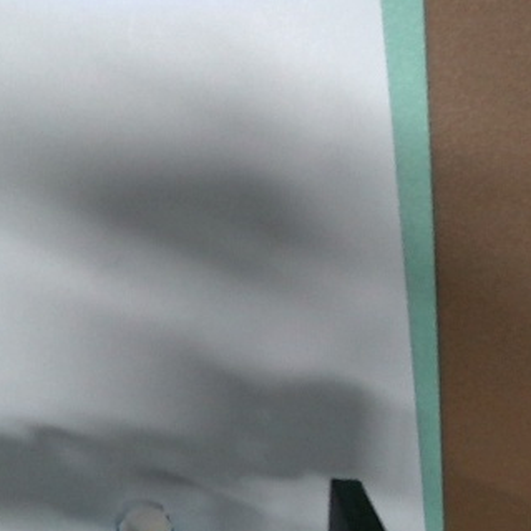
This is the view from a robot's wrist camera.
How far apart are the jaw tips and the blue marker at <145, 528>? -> 2.8 centimetres
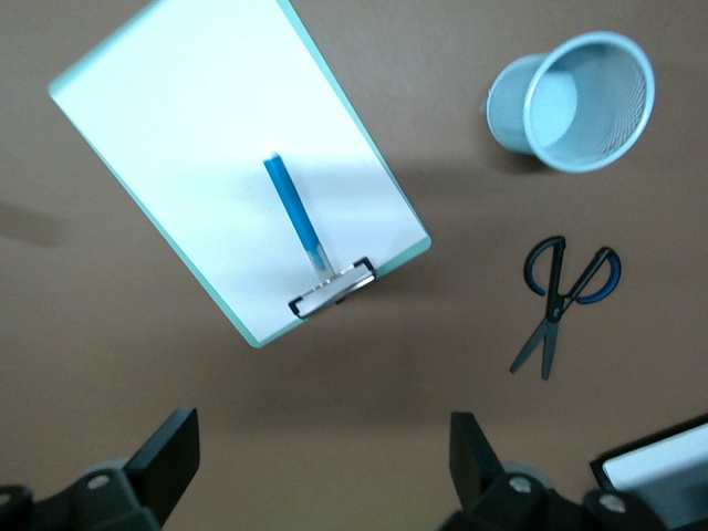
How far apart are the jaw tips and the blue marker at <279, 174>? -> 27.4 centimetres
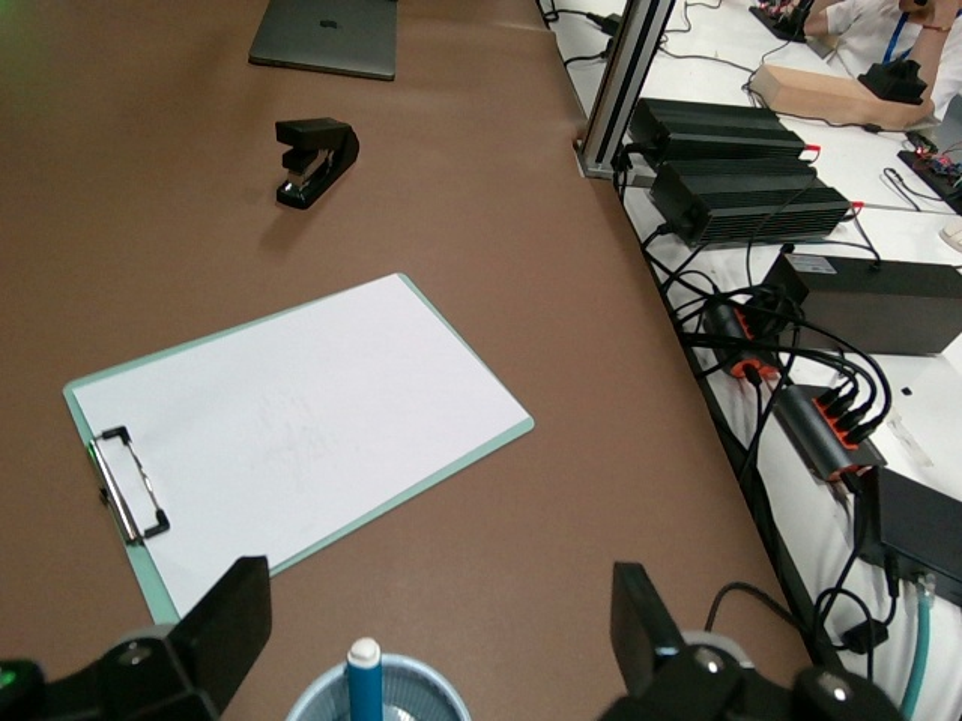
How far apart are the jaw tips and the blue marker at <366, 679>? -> 12.9 centimetres
